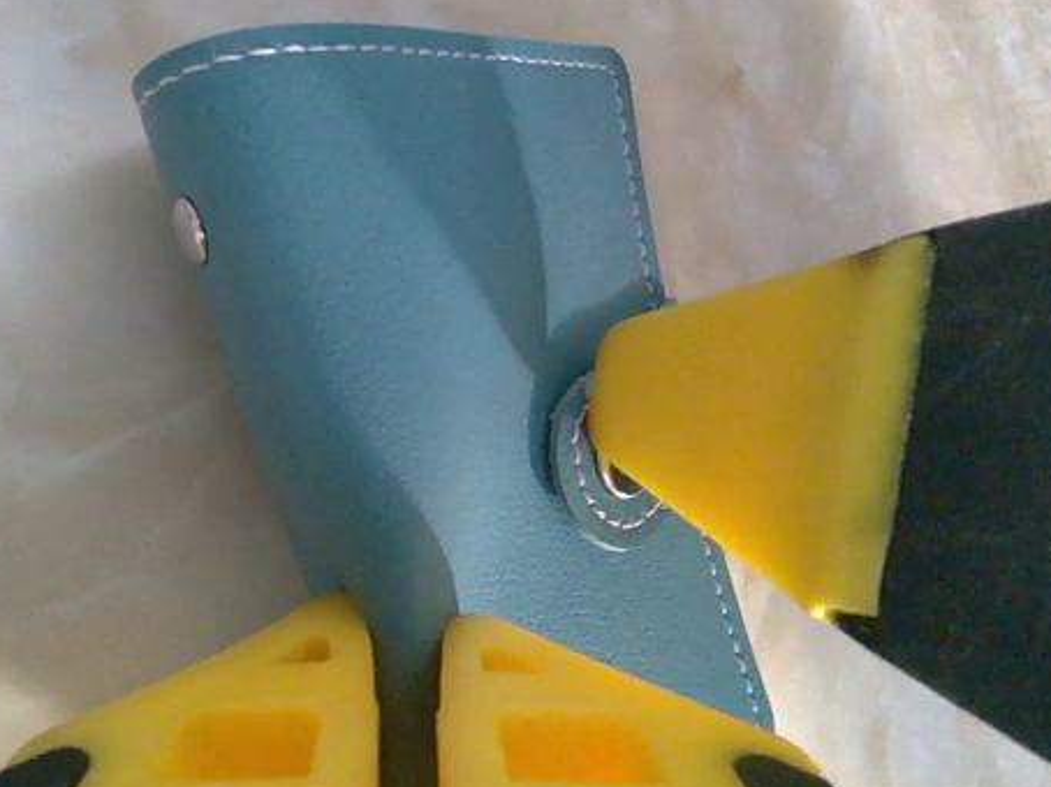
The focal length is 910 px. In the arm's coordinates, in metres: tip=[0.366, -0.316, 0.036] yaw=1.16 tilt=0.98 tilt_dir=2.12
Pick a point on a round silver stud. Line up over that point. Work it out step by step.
Round silver stud: at (190, 232)
Where the gripper would land: (307, 651)
Gap right in the image ~ -0.028 m
Gap up in the image ~ 0.040 m
Image right, in the arm's axes = (cos(yaw), sin(yaw)) = (cos(1.16), sin(1.16)) = (0.399, 0.917)
Image up, in the arm's axes = (-sin(yaw), cos(yaw)) = (-0.917, 0.399)
Move = gap right * image right + gap up * image up = -0.028 * (0.399, 0.917) + 0.040 * (-0.917, 0.399) = (-0.048, -0.010) m
Goal = tip + move = (0.366, -0.316) + (-0.048, -0.010) = (0.318, -0.326) m
Distance to move = sqrt((-0.048)**2 + (-0.010)**2) = 0.049 m
Already lined up (within 0.02 m)? 0.049 >= 0.02, so no
